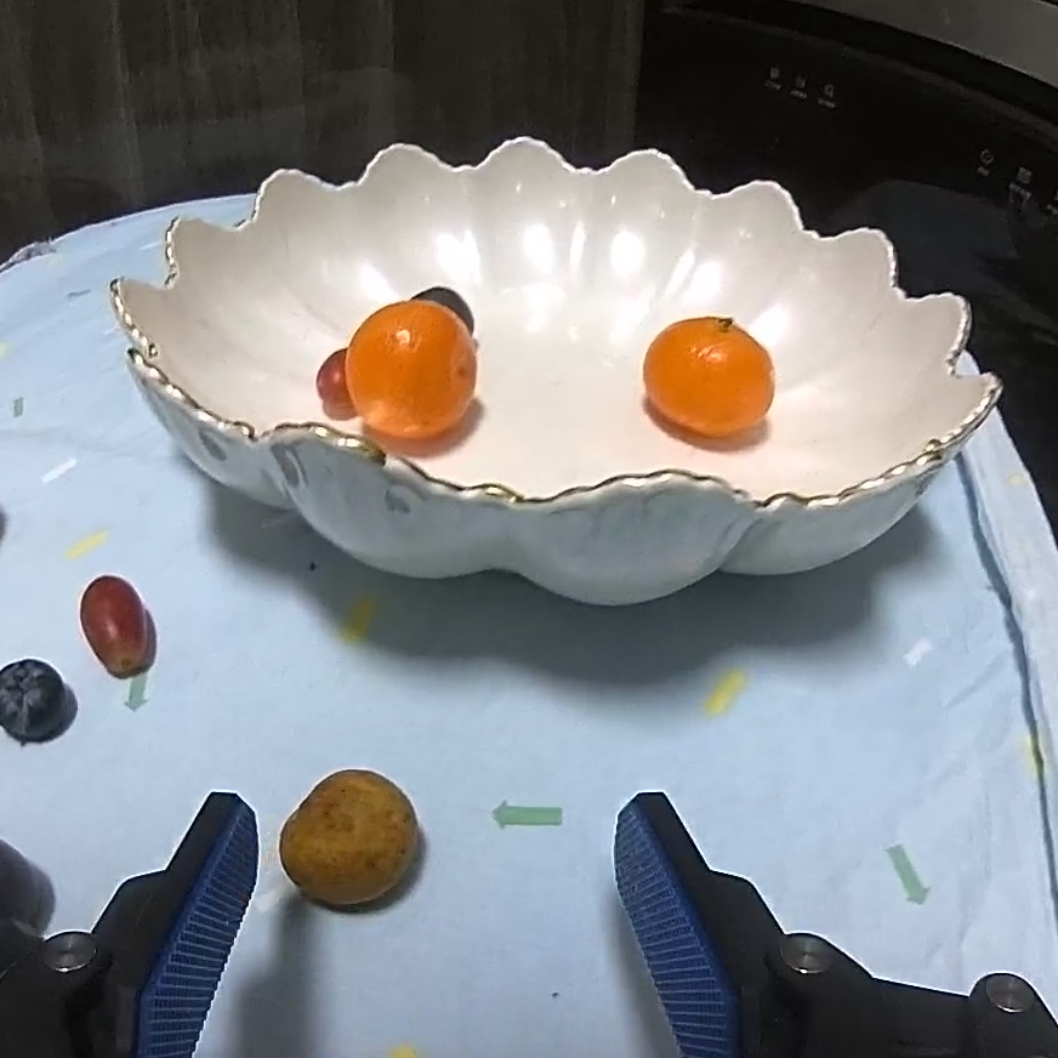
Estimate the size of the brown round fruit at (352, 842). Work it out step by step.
Physical size ~ 2.6 cm
Edges: (306, 796), (400, 890)
Size in pixels = sqrt((400 - 306)**2 + (890 - 796)**2) = 133 px
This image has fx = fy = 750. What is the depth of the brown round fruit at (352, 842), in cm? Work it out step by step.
Depth = focal length * physical size / size in pixels = 750 * 2.6 / 133 = 14.7 cm
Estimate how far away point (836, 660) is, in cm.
17.9
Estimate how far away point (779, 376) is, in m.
0.257
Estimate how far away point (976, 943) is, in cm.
12.1
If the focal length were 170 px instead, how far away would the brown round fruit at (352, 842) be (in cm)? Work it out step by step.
Depth = focal length * physical size / size in pixels = 170 * 2.6 / 133 = 3.3 cm
